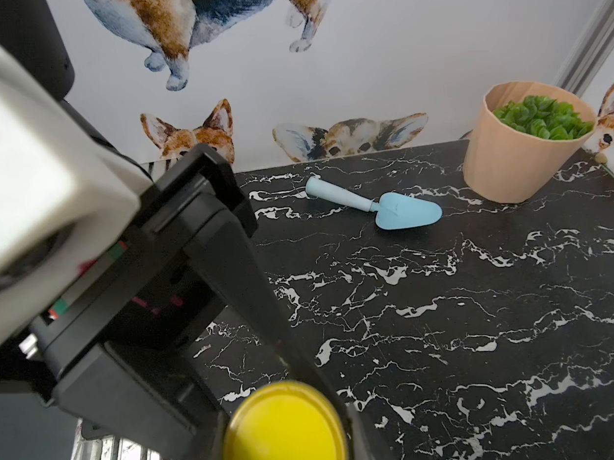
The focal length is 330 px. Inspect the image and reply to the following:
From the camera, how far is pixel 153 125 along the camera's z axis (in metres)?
0.522

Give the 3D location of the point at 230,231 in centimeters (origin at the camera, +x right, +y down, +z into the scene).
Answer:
(-2.5, 0.1, 10.4)

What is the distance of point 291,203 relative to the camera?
0.515 meters

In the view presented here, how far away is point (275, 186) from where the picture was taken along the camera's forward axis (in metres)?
0.537

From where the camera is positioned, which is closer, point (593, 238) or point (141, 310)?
point (141, 310)

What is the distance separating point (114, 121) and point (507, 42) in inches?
24.78

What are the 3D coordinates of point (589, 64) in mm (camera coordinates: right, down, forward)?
(464, -254, 583)

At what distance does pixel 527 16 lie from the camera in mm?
527

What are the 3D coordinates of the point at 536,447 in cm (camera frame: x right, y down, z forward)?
(22.2, 19.8, 32.8)

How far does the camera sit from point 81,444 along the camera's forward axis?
309mm

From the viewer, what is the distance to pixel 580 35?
565 mm

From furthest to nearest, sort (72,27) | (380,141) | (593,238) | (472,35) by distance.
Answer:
(380,141), (472,35), (593,238), (72,27)

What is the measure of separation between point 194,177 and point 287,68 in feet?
1.435

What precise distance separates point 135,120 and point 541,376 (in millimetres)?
625

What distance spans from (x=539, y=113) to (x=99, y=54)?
585 mm

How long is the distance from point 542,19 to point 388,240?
400 mm

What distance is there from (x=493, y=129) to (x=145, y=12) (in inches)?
18.41

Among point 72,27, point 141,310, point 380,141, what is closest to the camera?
point 141,310

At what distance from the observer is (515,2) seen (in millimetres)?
508

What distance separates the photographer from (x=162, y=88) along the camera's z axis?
0.486m

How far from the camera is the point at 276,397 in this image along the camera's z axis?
8.4 cm

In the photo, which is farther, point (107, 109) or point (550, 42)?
point (550, 42)

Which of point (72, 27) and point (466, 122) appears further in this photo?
point (466, 122)
